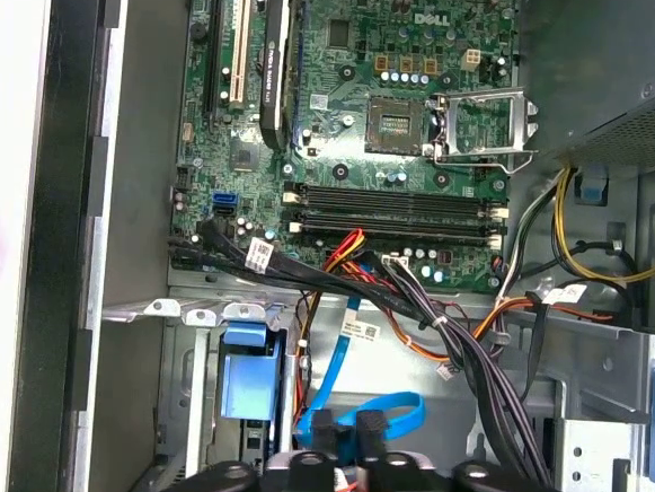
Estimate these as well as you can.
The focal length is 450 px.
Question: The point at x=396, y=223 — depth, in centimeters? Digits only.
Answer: 32.5

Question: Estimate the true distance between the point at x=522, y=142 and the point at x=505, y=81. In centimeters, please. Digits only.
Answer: 5.8

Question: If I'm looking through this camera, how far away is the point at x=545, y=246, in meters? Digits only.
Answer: 0.347

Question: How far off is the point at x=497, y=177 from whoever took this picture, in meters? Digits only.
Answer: 0.340

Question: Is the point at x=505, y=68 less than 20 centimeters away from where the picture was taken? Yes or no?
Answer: no

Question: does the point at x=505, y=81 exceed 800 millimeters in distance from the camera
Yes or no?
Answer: no

